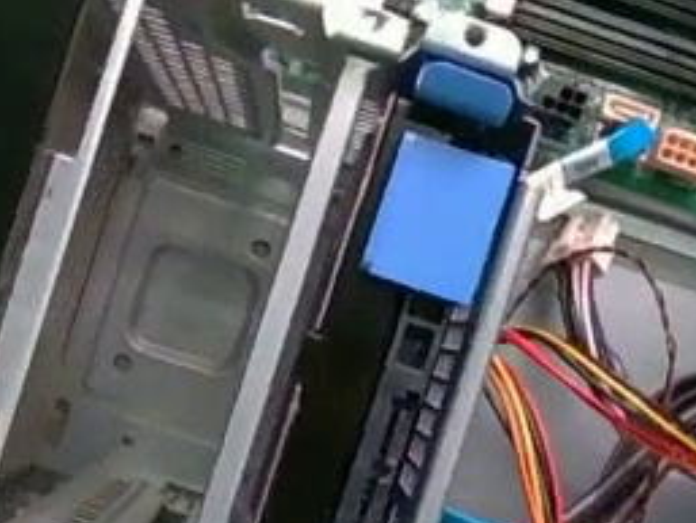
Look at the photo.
Tell me how far into the scene the spot at pixel (x=537, y=451) sits, measured from the camera. Tell me briefly.
=> That's 274 millimeters.
Camera distance of the disk at (x=372, y=426)? Tell me briefly.
=> Roughly 194 millimeters from the viewpoint.
Is the spot at pixel (x=77, y=93) farther from the camera than the spot at pixel (x=134, y=453), or is it the other way around? Tell me briefly.
=> The more distant is the spot at pixel (x=134, y=453).
Kindly provide the distance between the spot at pixel (x=52, y=166) and the disk at (x=372, y=426). Tell me briefly.
=> They're about 72 millimeters apart.
